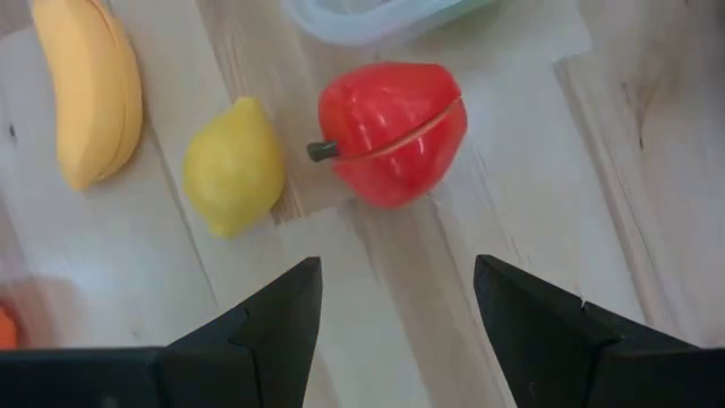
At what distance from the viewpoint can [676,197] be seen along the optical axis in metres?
0.17

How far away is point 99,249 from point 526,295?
21.5 centimetres

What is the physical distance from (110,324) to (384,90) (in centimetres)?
19.1

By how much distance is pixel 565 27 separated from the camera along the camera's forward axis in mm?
175

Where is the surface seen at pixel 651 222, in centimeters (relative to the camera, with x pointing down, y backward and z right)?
(0.8, -17.5, 13.8)

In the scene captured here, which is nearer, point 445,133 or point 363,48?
point 445,133

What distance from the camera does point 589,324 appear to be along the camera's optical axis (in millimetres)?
64

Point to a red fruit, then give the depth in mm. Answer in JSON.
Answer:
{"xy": [390, 129], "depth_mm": 135}

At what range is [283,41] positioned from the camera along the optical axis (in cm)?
18.6

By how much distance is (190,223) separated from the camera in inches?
7.60

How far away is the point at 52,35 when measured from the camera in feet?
0.54

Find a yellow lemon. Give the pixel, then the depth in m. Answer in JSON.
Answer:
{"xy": [231, 164], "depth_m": 0.150}

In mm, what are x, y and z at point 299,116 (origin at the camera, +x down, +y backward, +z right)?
(-46, -187, -33)

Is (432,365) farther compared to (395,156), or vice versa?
(432,365)

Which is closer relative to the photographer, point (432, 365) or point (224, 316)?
point (224, 316)

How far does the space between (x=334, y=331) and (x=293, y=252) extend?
4.6cm

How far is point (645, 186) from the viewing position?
6.87 inches

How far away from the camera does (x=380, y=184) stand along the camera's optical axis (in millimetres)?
143

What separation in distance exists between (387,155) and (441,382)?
0.12 metres
